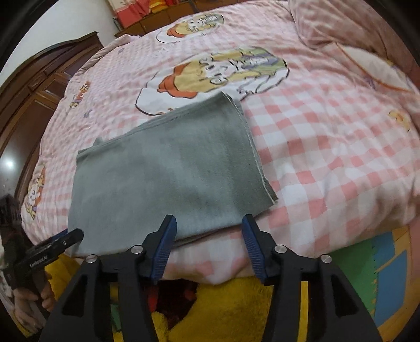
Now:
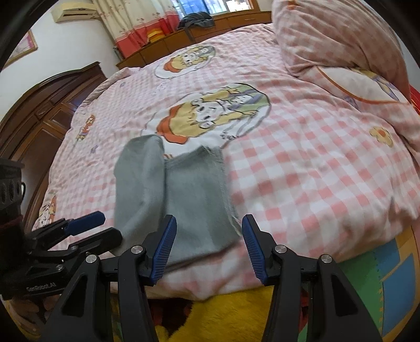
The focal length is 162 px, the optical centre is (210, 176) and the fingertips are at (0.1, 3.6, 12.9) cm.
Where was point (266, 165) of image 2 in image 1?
[293, 122]
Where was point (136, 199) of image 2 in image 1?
[135, 159]
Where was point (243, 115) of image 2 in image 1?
[260, 74]
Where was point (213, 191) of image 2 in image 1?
[237, 145]
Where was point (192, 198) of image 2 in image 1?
[208, 154]
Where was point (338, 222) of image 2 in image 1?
[374, 192]
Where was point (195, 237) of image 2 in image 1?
[213, 204]
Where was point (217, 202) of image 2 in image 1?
[242, 158]
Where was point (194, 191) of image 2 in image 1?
[211, 145]
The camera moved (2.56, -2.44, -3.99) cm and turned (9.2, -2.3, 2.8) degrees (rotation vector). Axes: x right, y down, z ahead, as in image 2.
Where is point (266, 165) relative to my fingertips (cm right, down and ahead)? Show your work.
Match in image 1: (293, 122)
Lens distortion: too large to triangulate
Estimated depth ≈ 20.2 cm
Right of the camera ≈ 7.2 cm
Down from the camera ≈ -1.5 cm
From the fingertips = (right, down, depth) − fingertips = (7.2, -1.5, 20.2) − (0.1, 3.6, 12.9) = (7.1, -5.1, 7.3) cm
Between the fingers? no
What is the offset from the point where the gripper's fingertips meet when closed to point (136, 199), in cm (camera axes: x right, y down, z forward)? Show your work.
Match in image 1: (135, 159)
Lens distortion: too large to triangulate
Estimated depth ≈ 19.4 cm
Right of the camera ≈ -9.7 cm
Down from the camera ≈ 3.0 cm
From the fingertips = (right, down, depth) − fingertips = (-9.7, 3.0, 19.4) − (0.1, 3.6, 12.9) = (-9.8, -0.6, 6.5) cm
Between the fingers? no
